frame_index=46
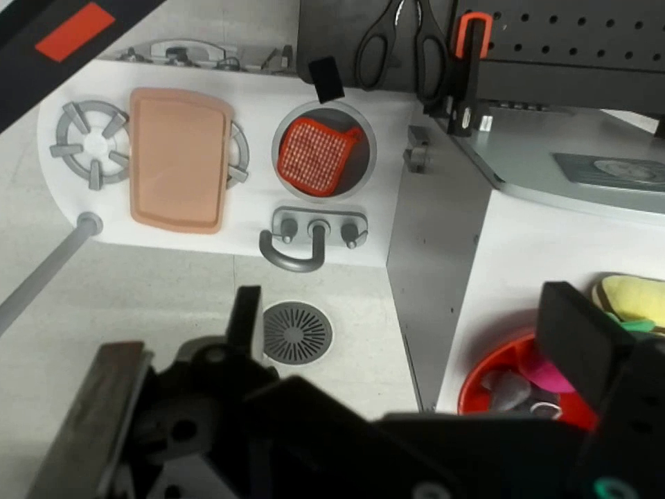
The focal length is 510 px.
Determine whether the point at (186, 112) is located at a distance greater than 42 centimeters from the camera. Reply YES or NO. YES
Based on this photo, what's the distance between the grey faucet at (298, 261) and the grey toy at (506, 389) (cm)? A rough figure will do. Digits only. 35
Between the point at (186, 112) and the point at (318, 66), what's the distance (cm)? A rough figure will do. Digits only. 33
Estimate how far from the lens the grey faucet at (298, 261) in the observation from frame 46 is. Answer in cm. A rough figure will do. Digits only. 72
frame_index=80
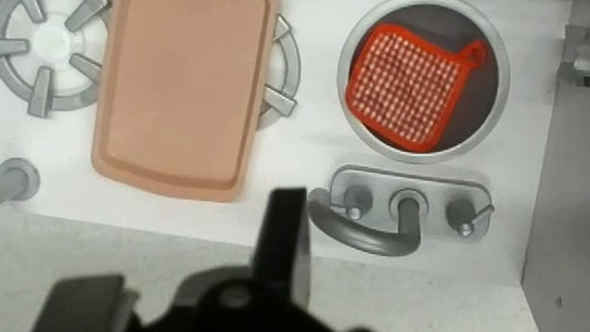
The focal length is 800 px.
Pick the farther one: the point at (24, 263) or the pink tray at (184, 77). point at (24, 263)
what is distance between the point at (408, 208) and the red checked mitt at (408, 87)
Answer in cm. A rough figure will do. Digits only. 12
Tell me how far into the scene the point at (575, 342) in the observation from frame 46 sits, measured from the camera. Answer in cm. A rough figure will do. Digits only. 14
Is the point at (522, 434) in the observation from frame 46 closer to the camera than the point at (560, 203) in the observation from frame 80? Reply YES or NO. YES
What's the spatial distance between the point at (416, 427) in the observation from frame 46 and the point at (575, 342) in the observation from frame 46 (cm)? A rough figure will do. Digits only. 7
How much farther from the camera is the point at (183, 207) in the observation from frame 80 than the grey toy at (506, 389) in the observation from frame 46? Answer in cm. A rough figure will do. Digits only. 36
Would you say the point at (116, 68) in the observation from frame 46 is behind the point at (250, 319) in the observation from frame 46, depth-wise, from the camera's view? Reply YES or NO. YES
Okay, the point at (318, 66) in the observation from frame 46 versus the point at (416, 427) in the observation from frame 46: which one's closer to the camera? point at (416, 427) in the observation from frame 46
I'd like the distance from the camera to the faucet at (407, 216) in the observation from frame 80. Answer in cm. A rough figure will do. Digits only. 73
